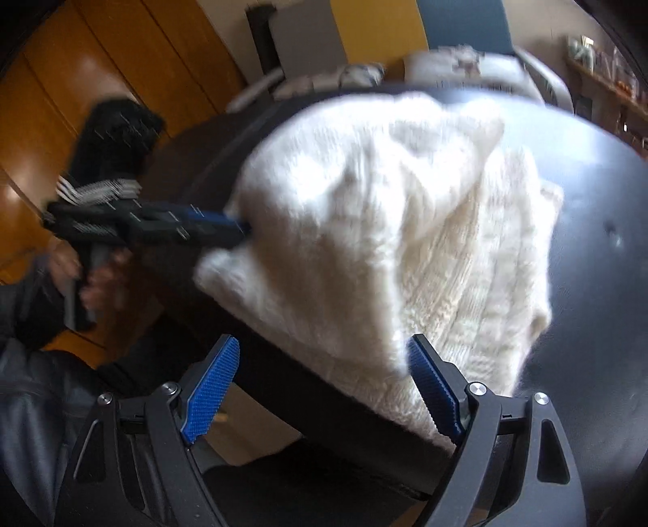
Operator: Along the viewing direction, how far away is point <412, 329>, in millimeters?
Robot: 130 mm
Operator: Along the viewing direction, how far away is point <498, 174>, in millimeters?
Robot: 166 mm
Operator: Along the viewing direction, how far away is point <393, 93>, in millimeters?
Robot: 339 mm
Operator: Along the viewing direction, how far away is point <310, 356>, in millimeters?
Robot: 154 mm
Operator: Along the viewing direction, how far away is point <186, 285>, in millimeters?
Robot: 255 mm
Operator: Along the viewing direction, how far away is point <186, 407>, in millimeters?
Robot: 63 mm
